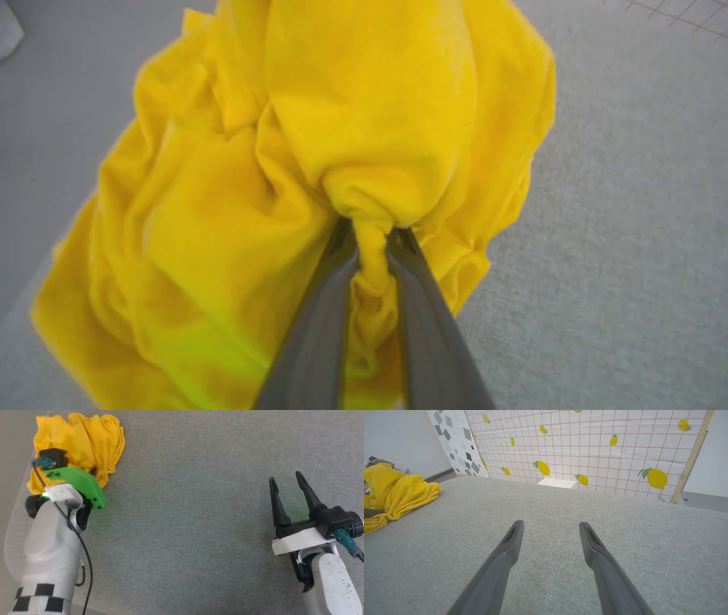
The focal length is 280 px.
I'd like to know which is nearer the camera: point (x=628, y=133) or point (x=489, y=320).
point (x=489, y=320)
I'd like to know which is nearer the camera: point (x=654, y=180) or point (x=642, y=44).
point (x=654, y=180)
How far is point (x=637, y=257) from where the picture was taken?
117 millimeters
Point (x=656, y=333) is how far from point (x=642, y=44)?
160 millimeters
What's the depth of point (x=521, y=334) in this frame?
111 millimeters
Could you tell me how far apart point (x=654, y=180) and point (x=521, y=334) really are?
100 millimeters
